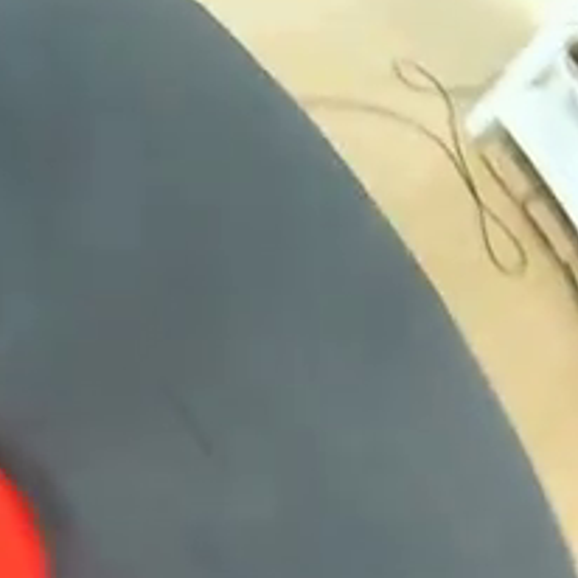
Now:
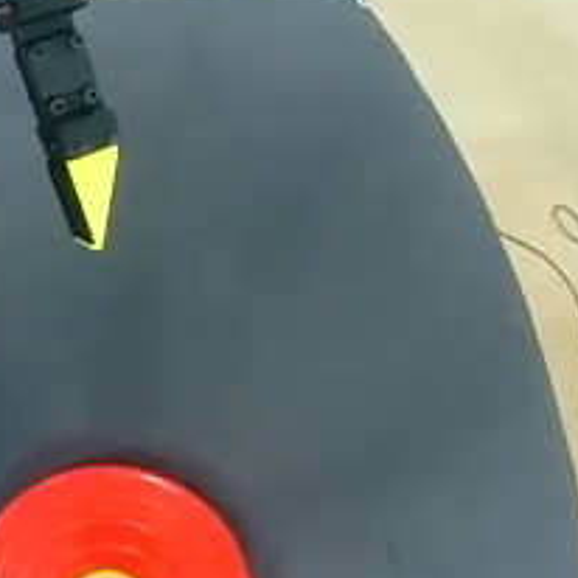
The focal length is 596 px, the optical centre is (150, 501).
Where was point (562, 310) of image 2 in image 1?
[430, 162]
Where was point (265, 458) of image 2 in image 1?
[18, 371]
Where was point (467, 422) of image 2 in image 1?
[262, 258]
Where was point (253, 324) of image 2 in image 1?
out of view
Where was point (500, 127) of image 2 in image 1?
[317, 6]
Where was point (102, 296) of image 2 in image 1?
out of view
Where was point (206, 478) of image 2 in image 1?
out of view
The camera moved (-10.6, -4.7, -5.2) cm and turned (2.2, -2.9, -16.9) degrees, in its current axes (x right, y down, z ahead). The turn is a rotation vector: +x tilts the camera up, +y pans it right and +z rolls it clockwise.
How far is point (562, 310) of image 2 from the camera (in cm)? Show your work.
Match in image 1: (430, 162)
Lens distortion: too large to triangulate
Depth ≈ 114.1 cm
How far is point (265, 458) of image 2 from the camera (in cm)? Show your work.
Match in image 1: (18, 371)
Lens distortion: small
Without the rotation = (18, 371) rotated by (-2.2, 2.9, 16.9) degrees = (89, 368)
Disparity in x = 89 − 265 = -176 px
Pixels from centre = 89 − 150 = -61 px
Depth = (focal length × move right − pixels from centre × move ahead) / disparity = (596 × (-10.6) − (-61) × (-5.2)) / (-176) = (-6317.6 − 317.2) / (-176) = -6634.8 / (-176) = 37.7 cm
